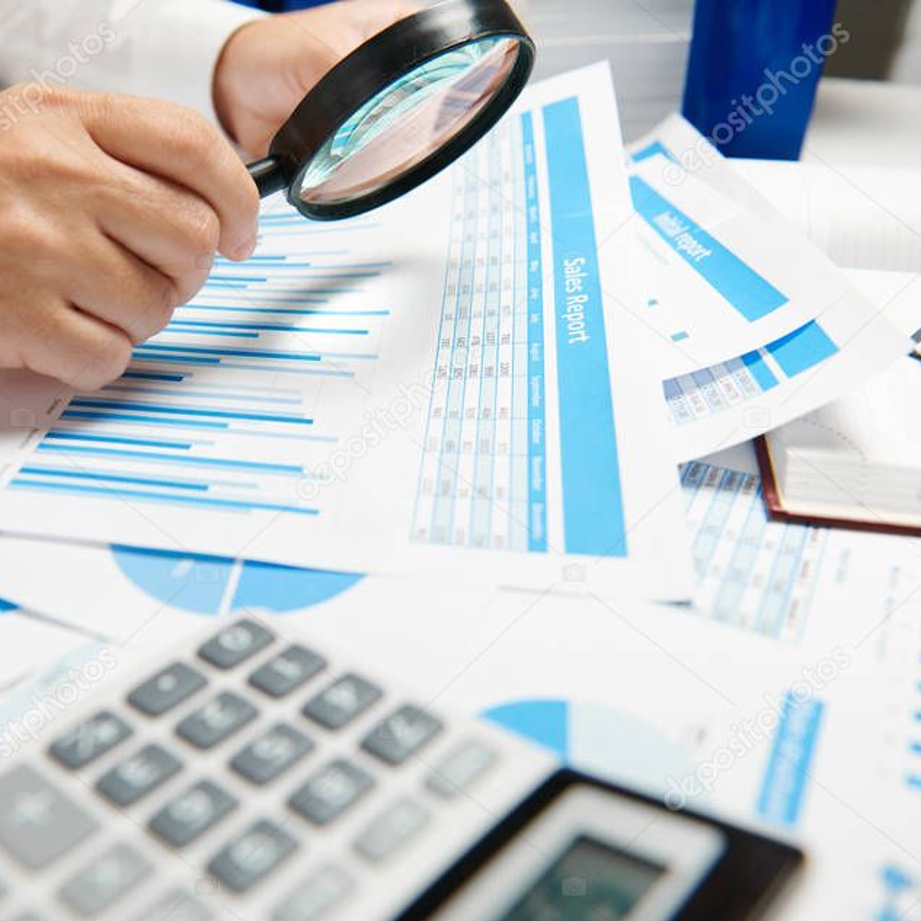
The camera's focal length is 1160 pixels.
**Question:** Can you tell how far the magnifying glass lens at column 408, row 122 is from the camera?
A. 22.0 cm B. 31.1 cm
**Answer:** B.

